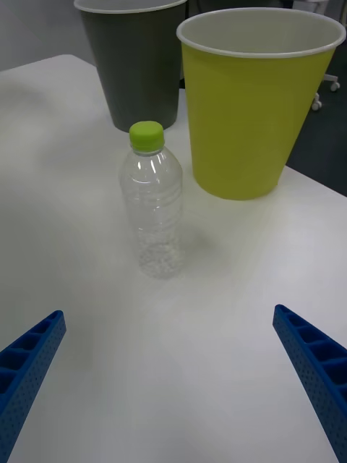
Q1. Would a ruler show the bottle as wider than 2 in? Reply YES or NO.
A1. YES

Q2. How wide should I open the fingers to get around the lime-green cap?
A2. about 1 in

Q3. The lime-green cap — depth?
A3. about 10 in

